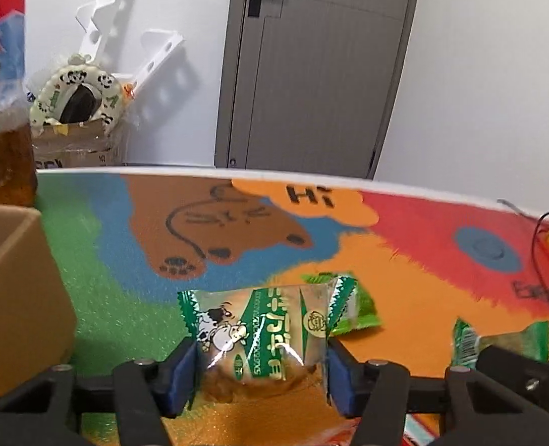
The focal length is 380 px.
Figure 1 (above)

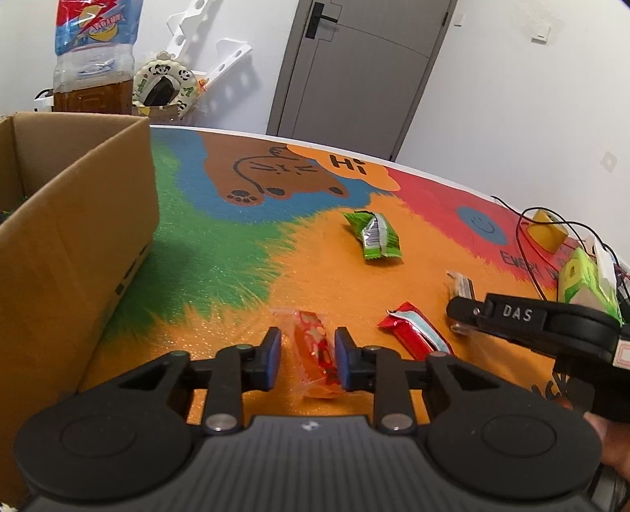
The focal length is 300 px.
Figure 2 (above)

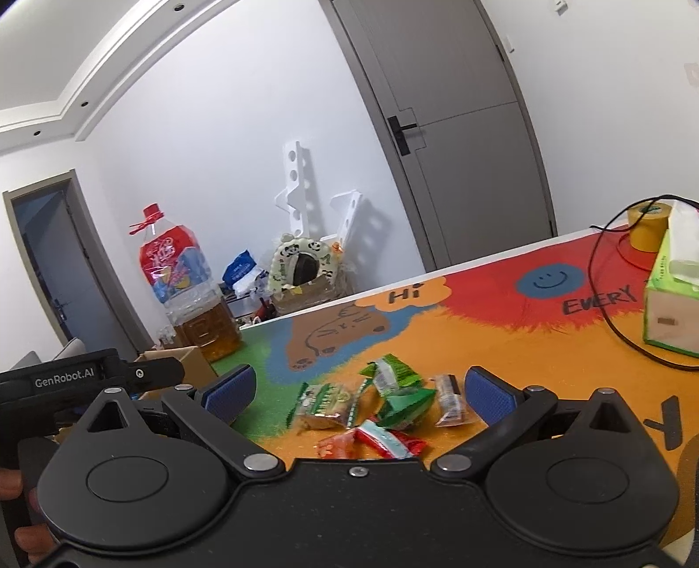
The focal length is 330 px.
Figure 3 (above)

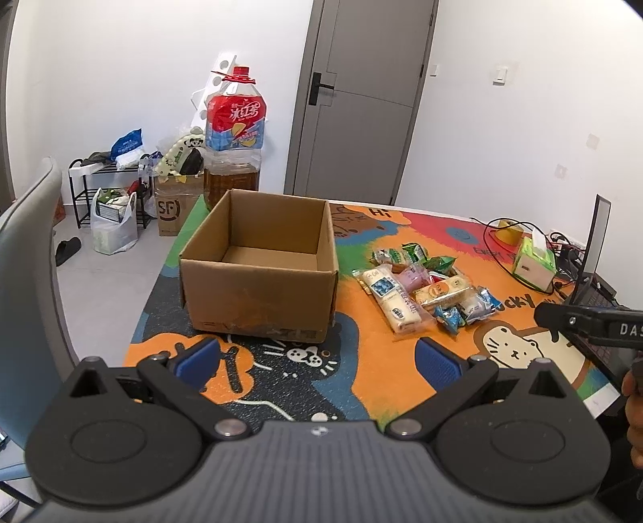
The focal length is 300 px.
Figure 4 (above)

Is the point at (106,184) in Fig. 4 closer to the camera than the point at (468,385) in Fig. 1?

no

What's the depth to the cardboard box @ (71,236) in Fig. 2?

9.3 centimeters

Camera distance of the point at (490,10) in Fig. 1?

103.5 centimeters

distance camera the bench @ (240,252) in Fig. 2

22.5 centimeters

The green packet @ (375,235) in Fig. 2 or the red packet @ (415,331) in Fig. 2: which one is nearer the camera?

the red packet

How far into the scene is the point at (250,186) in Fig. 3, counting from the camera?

197.8 centimeters

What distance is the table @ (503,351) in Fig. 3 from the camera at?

29.4 centimeters

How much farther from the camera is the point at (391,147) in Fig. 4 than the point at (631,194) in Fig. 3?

127.4 centimeters

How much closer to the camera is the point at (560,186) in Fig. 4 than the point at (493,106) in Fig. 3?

67.2 centimeters

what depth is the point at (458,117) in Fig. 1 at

129.5 centimeters

